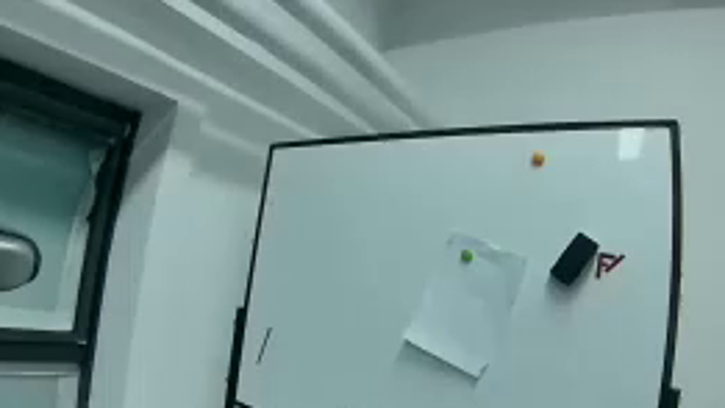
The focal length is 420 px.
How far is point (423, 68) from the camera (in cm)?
205.6
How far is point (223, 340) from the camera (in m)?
1.464
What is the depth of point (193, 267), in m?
1.369
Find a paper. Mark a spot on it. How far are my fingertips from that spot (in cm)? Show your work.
Where the fingertips would meet: at (313, 396), depth ≈ 10.7 cm
Paper: at (473, 290), depth ≈ 96.6 cm
Forward = object depth − fingertip depth = 96.6 − 10.7 = 85.9 cm
Right of the fingertips ≈ 32.8 cm
Down from the fingertips ≈ 16.4 cm
Straight-line distance = √(forward² + right² + down²) = √(85.9² + 32.8² + 16.4²) = 93.4 cm
